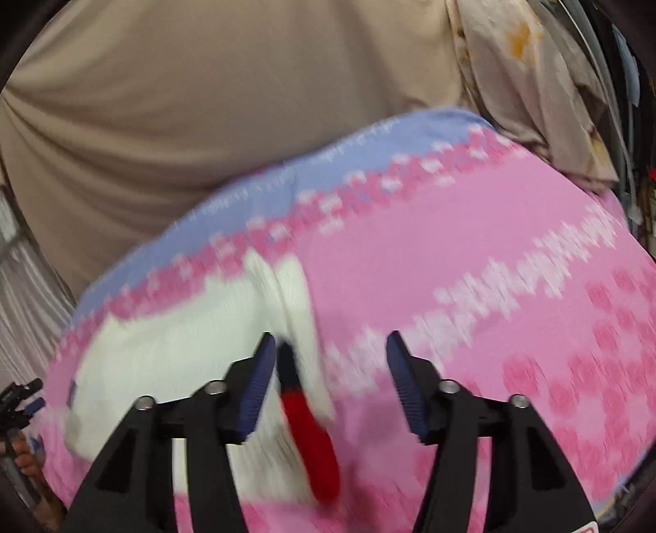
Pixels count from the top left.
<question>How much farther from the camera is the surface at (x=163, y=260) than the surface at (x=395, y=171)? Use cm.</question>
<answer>Around 8cm.</answer>
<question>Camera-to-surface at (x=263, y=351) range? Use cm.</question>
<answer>Around 10cm.</answer>
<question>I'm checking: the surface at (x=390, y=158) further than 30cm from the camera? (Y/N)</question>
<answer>Y.</answer>
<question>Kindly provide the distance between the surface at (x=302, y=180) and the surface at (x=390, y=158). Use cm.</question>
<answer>Around 18cm.</answer>
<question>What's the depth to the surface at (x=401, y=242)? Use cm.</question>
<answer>Around 29cm.</answer>
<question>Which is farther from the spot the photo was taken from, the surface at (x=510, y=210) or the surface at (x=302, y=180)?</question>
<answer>The surface at (x=302, y=180).</answer>
